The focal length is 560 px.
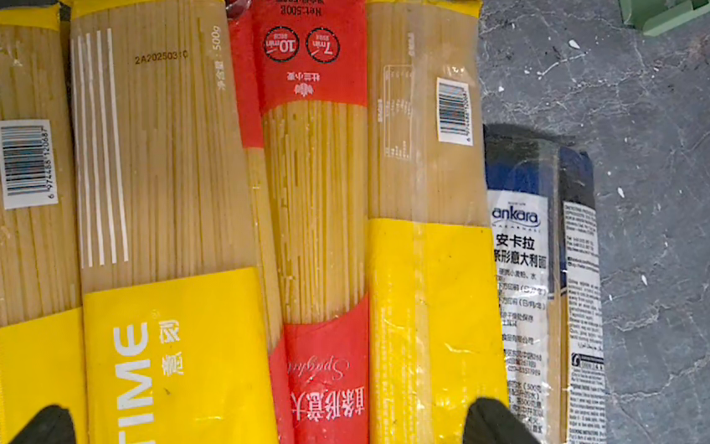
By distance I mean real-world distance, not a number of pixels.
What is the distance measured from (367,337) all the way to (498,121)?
0.569 ft

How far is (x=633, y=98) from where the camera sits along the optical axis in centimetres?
44.9

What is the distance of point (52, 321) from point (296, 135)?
148mm

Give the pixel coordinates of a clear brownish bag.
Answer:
(428, 165)

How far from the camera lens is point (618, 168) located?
435mm

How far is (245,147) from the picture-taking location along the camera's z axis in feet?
0.939

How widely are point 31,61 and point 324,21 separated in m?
0.162

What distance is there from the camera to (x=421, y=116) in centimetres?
34.1

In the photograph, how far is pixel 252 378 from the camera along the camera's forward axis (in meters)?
0.259

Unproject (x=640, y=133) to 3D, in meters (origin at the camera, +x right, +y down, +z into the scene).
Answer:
(0.206, -0.065, 0.446)

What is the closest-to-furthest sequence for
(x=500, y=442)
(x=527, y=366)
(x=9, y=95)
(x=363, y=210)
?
(x=500, y=442), (x=9, y=95), (x=363, y=210), (x=527, y=366)

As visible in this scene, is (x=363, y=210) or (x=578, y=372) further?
(x=578, y=372)

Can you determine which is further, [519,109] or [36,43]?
[519,109]

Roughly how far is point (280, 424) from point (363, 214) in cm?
10.8

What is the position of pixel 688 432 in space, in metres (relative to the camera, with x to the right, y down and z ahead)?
(0.211, 0.122, 0.428)

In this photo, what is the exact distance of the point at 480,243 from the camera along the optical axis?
350 millimetres

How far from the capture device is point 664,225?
444 millimetres

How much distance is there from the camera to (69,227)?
255mm
